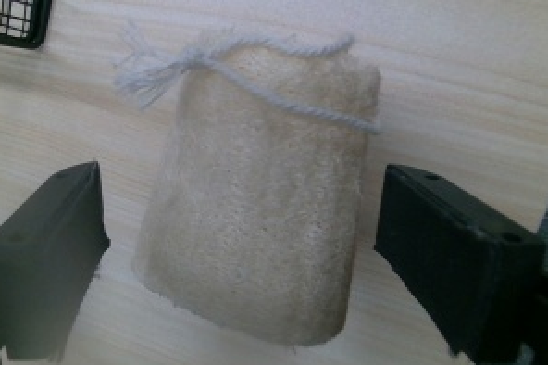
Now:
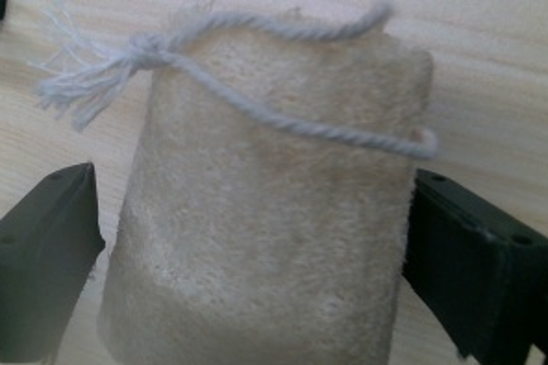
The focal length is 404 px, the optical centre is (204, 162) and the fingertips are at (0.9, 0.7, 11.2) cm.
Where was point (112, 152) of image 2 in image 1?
[127, 148]
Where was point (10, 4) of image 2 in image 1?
[49, 31]
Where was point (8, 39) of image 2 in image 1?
[46, 59]
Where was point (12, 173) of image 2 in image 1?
[44, 167]
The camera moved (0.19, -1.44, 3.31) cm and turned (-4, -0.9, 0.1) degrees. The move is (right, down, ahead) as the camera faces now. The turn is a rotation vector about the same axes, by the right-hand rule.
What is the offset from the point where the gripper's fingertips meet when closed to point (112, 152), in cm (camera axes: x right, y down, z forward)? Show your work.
Match in image 1: (127, 148)
Lens distortion: small
With the camera's turn undone = (127, 148) rotated by (4, 0.9, -0.1) degrees = (133, 120)
Parallax in y = 120 - 152 = -32 px
Pixels from centre = 120 - 162 = -42 px
Depth = (focal length * move down - pixels from centre * move ahead) / parallax = (404 * (-1.44) - (-42) * 3.31) / (-32) = (-581.76 - (-139.02)) / (-32) = -442.74 / (-32) = 13.8 cm
Right of the camera = (x - centre x) * depth / focal length = (112 - 204) * 13.8 / 404 = -3.1 cm
Down from the camera = (y - centre y) * depth / focal length = (152 - 162) * 13.8 / 404 = -0.3 cm
From the fingertips = (right, down, depth) - fingertips = (-3.1, -0.3, 13.8) - (0.9, 0.7, 11.2) = (-4.0, -1.0, 2.6) cm
If I closed now, would that point be between the fingertips? no
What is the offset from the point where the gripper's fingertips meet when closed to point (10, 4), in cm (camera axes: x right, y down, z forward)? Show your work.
Match in image 1: (49, 31)
Lens distortion: small
With the camera's turn undone = (49, 31) rotated by (4, 0.9, -0.1) degrees = (52, 0)
Parallax in x = 52 - 10 = 42 px
Pixels from centre = 52 - 204 = -152 px
Depth = (focal length * move right - pixels from centre * move ahead) / parallax = (404 * 0.19 - (-152) * 3.31) / 42 = (76.76 - (-503.12)) / 42 = 579.88 / 42 = 13.8 cm
Right of the camera = (x - centre x) * depth / focal length = (10 - 204) * 13.8 / 404 = -6.6 cm
Down from the camera = (y - centre y) * depth / focal length = (4 - 162) * 13.8 / 404 = -5.4 cm
From the fingertips = (right, down, depth) - fingertips = (-6.6, -5.4, 13.8) - (0.9, 0.7, 11.2) = (-7.5, -6.1, 2.6) cm
If I closed now, would that point be between the fingertips? no
